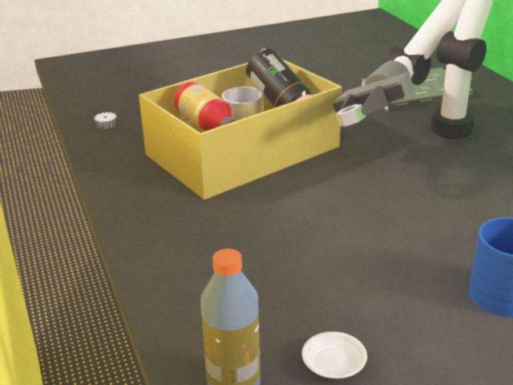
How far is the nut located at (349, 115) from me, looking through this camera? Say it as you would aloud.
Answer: one hundred thirteen centimetres
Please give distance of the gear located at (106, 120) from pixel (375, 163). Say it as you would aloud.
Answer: fifty-four centimetres
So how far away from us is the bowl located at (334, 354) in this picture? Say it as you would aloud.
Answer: eighty-eight centimetres
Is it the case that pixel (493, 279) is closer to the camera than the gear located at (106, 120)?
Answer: yes
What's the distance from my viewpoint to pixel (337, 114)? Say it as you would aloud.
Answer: one hundred fifteen centimetres
